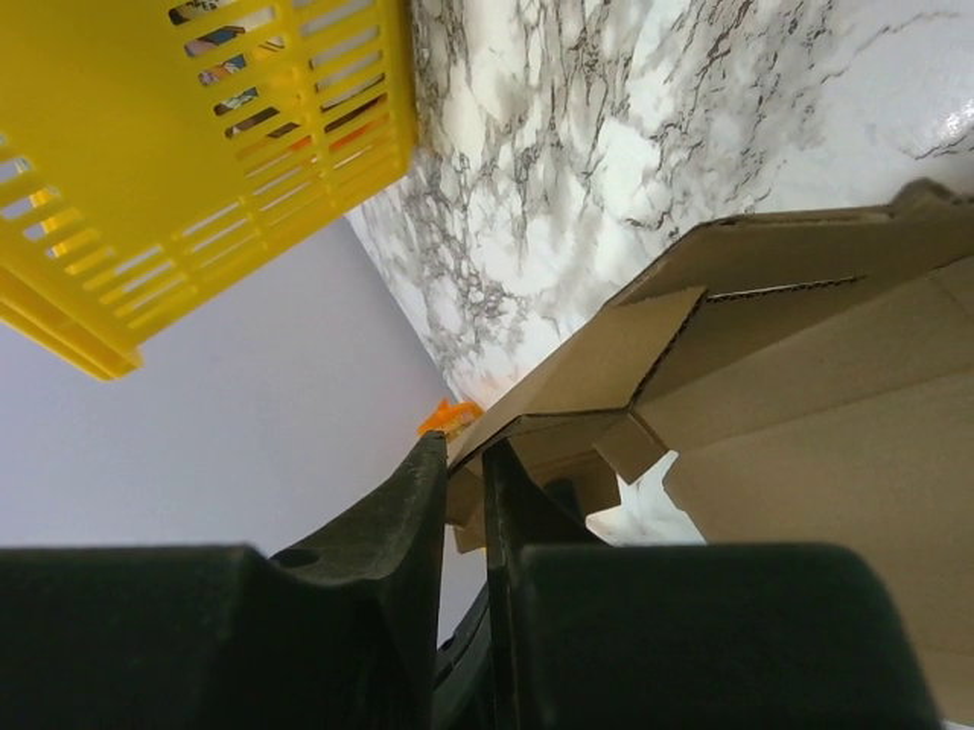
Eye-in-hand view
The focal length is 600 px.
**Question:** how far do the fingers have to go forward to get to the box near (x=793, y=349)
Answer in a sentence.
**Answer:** The box is 3.1 cm ahead.

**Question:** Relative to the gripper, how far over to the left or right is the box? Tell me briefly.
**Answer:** Estimate: 9.2 cm right.

